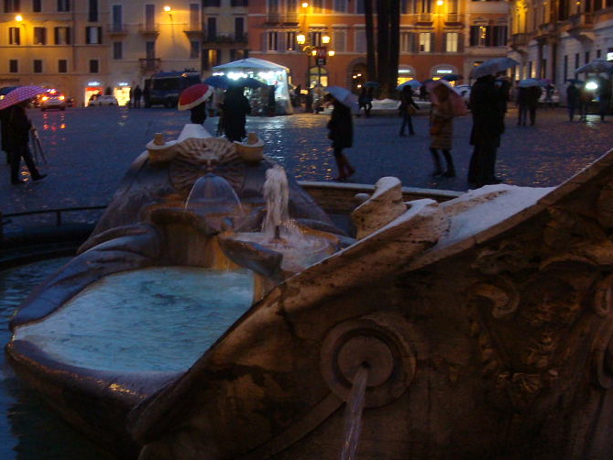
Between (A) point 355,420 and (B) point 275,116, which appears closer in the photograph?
(A) point 355,420

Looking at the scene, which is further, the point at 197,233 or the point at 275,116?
the point at 275,116

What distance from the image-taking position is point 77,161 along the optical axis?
17.7 m

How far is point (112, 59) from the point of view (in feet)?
242

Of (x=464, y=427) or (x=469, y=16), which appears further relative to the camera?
(x=469, y=16)

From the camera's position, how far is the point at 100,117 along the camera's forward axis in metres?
36.8

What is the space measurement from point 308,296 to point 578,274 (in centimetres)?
74

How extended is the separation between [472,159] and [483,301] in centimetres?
948

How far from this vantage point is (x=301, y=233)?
6347mm

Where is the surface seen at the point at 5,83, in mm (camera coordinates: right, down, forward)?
(-21828, -10589, 74787)

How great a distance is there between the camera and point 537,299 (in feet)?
9.08

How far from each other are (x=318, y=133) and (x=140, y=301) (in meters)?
18.8

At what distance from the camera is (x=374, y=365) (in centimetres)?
300

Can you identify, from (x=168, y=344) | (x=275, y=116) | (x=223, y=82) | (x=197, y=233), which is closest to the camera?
(x=168, y=344)

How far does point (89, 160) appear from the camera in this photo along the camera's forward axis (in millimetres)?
17720

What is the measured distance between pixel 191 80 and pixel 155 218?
43.4 metres

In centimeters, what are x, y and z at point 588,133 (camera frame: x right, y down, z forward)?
(641, -219, 2400)

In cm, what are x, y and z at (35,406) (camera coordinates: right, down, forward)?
(-136, 88, 513)

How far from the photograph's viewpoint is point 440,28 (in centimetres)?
6788

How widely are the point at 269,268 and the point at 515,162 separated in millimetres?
10997

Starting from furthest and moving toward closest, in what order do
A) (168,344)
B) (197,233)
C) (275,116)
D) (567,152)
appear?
(275,116)
(567,152)
(197,233)
(168,344)

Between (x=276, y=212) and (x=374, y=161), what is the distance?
33.8ft

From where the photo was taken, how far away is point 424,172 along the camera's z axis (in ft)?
47.4
